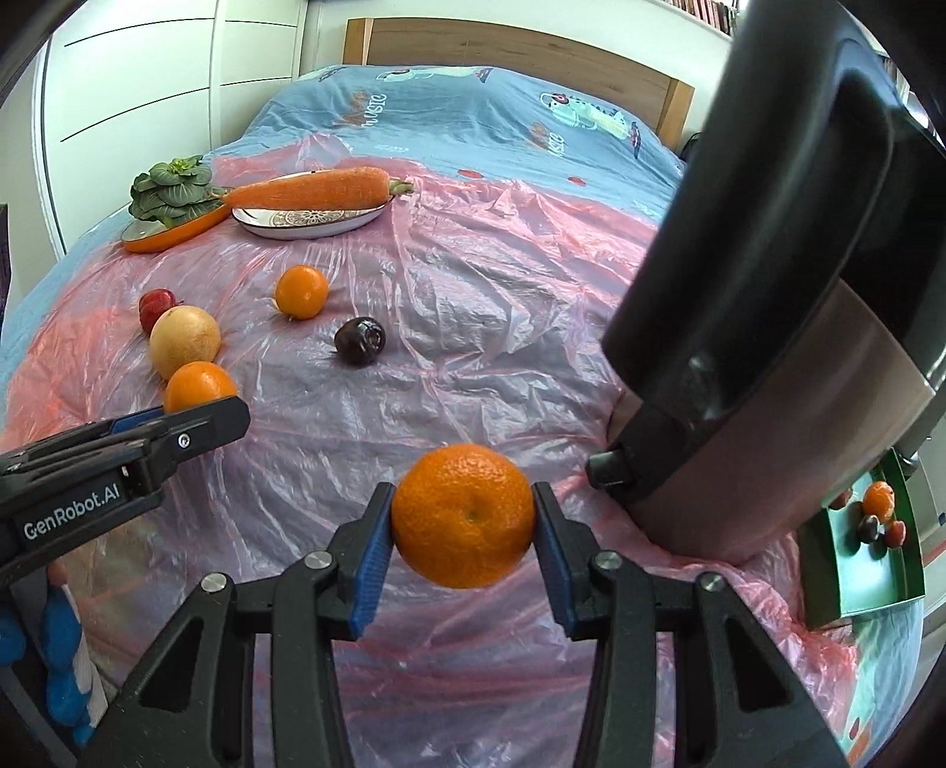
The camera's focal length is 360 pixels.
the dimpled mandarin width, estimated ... 4.2cm
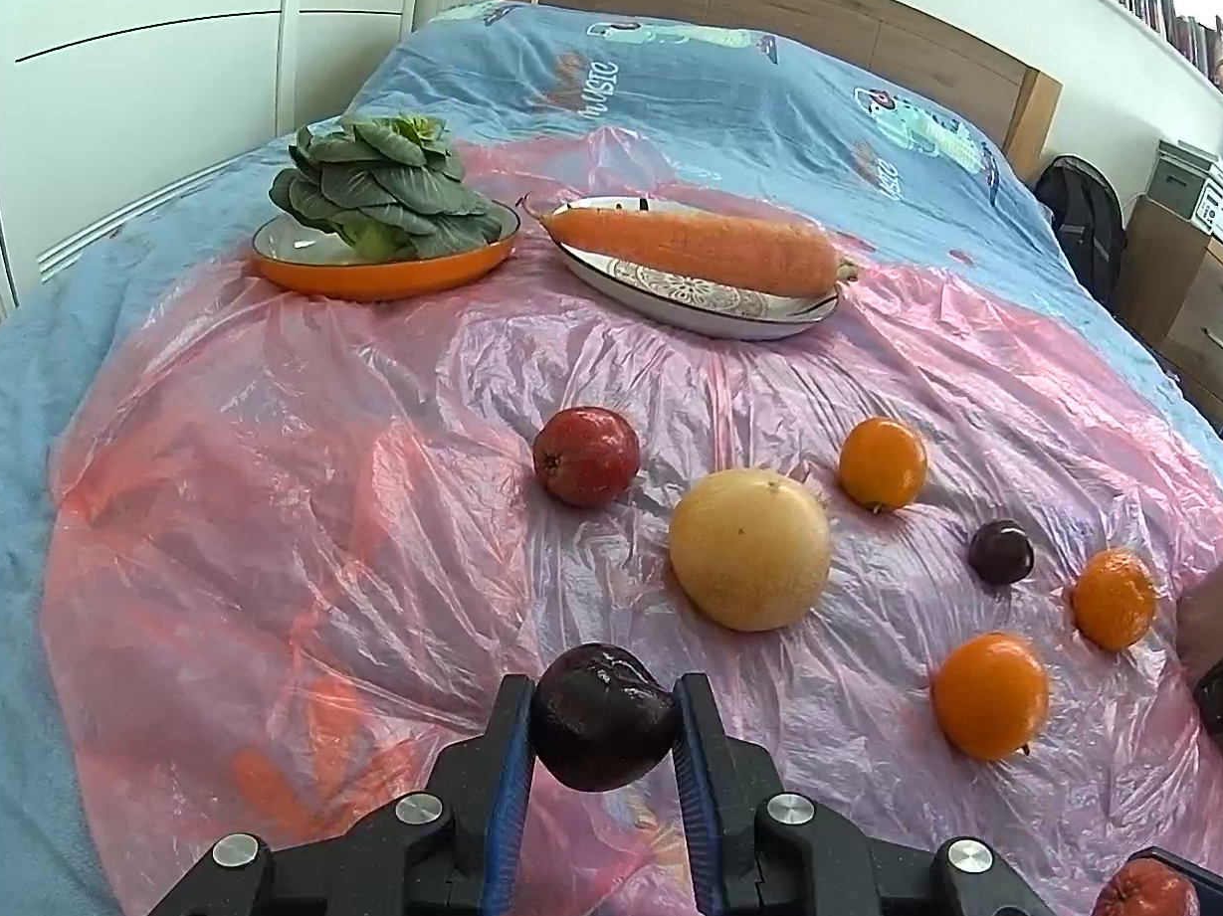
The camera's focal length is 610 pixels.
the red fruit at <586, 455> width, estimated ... 3.6cm
